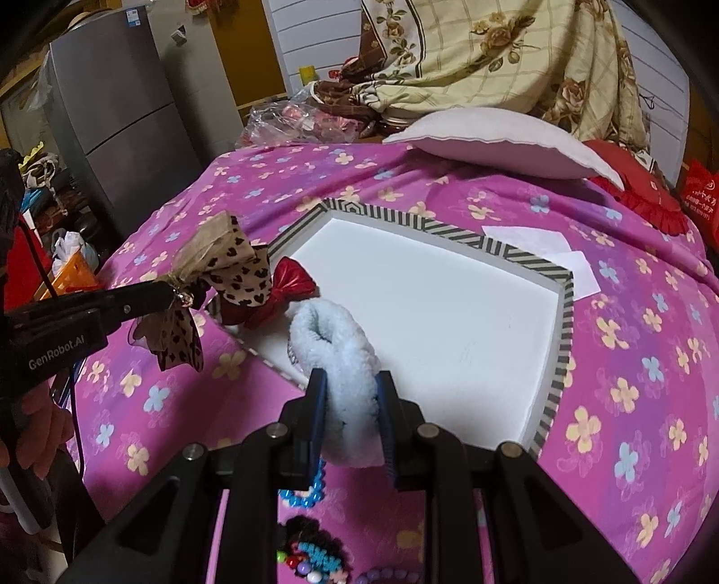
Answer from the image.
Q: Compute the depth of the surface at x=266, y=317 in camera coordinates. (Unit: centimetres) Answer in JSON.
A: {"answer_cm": 27.2}
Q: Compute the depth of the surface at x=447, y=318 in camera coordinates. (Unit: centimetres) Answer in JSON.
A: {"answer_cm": 25.2}
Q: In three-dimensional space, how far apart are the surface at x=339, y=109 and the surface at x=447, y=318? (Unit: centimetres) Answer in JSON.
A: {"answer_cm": 76.4}
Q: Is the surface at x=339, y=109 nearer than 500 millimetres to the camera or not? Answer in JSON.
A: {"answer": false}
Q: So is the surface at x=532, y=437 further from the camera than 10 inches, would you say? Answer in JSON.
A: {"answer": false}
